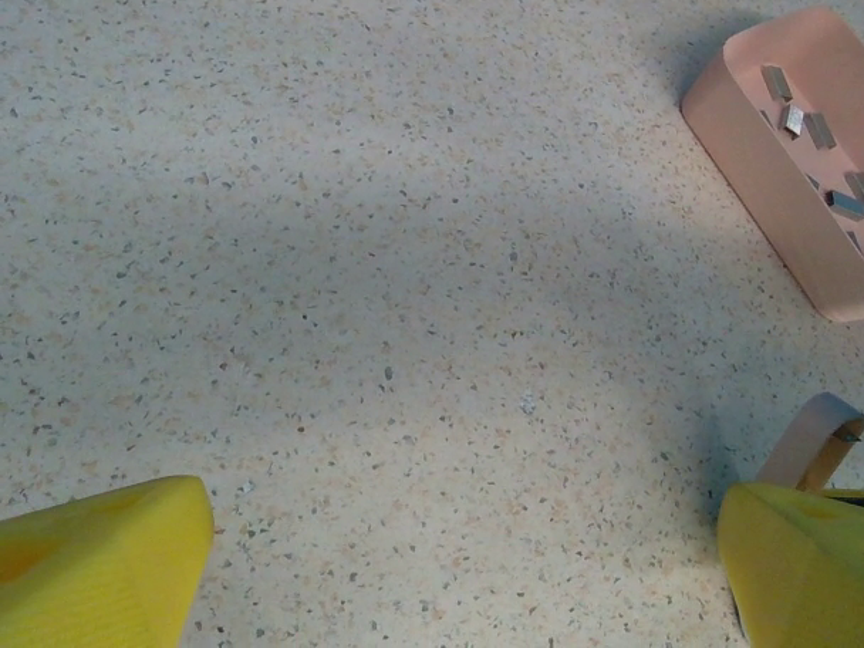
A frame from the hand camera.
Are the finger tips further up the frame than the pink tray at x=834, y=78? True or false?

false

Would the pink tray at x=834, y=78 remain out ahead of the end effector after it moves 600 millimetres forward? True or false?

false

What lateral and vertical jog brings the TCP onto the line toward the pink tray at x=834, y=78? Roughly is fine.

right: 248 millimetres / up: 42 millimetres

